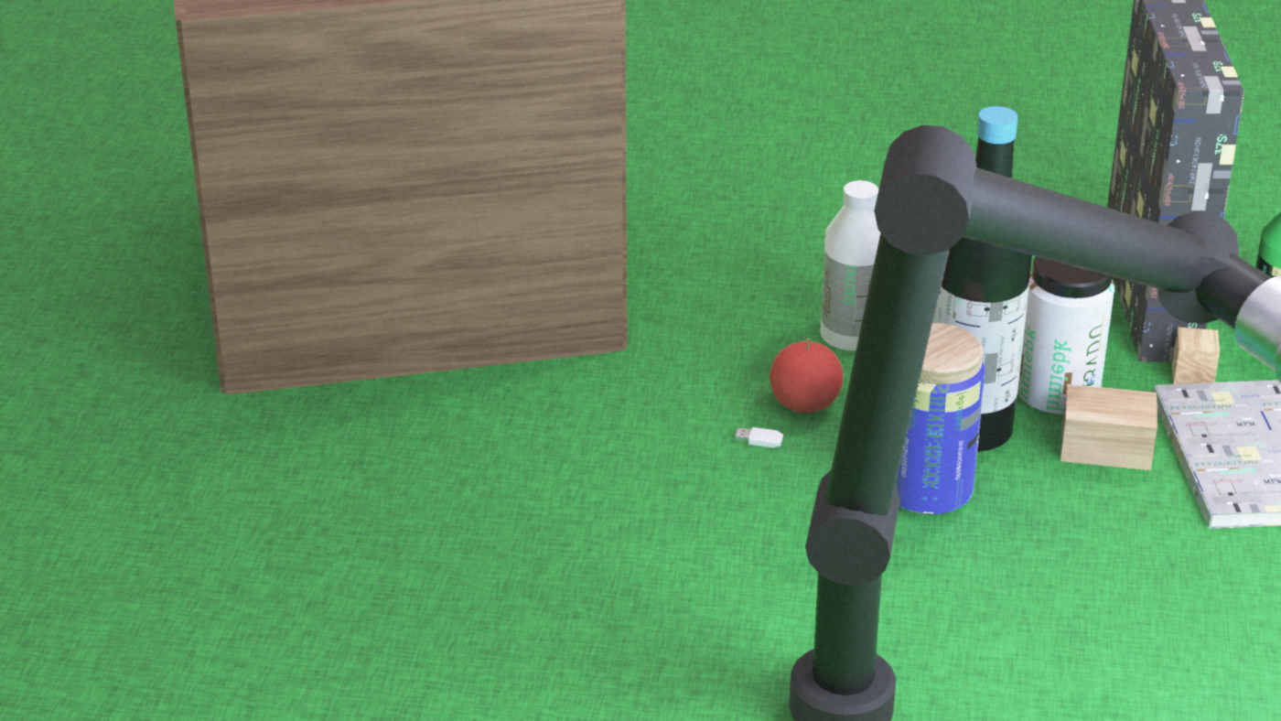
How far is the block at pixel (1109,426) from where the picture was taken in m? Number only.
1.95
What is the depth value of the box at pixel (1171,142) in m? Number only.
1.97
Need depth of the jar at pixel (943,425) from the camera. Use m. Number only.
1.86
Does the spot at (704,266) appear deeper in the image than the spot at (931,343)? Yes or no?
yes
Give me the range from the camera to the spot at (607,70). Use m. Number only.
1.96
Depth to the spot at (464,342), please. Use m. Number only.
2.08
